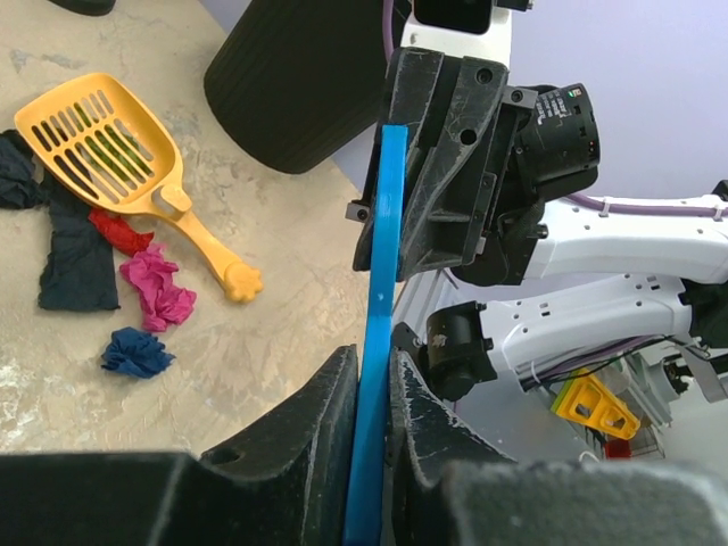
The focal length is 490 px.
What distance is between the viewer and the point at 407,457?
74 millimetres

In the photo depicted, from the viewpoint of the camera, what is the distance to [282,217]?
616mm

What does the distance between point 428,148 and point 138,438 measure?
1.000 ft

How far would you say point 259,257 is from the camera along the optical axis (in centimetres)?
55.5

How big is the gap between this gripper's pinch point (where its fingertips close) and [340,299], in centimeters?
47.5

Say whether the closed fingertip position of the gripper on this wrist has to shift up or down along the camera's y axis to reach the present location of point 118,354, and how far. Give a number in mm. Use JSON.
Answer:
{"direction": "down", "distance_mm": 35}

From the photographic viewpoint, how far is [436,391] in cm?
52.4

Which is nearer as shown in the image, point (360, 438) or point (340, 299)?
point (360, 438)

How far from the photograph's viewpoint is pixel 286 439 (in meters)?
0.081

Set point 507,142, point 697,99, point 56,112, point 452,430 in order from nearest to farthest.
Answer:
point 452,430, point 507,142, point 56,112, point 697,99

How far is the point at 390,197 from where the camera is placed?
15.0 centimetres

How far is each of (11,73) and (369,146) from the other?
1.440ft

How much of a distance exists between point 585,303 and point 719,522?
0.485 metres

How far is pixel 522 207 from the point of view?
0.349 m

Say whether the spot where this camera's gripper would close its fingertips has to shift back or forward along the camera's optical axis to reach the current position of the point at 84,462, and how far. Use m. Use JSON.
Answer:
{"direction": "back", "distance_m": 0.113}

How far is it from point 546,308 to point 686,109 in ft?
1.161

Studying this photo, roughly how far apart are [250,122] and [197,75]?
0.106 metres

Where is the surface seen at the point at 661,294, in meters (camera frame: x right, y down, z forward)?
(0.281, 0.020, 0.440)

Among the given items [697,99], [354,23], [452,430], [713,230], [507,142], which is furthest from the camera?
[697,99]

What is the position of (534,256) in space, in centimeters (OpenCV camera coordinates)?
(13.4, -1.3, 37.7)

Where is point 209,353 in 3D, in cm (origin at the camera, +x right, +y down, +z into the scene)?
(-13.8, 7.2, 44.9)

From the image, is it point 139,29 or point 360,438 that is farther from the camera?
point 139,29

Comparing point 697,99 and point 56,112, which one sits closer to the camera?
point 56,112

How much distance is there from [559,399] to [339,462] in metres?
0.857

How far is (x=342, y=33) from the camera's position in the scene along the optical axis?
19.59 inches

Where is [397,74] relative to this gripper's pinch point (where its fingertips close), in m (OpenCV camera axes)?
(0.014, -0.122, 0.089)

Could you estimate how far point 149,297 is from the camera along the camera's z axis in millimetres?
401
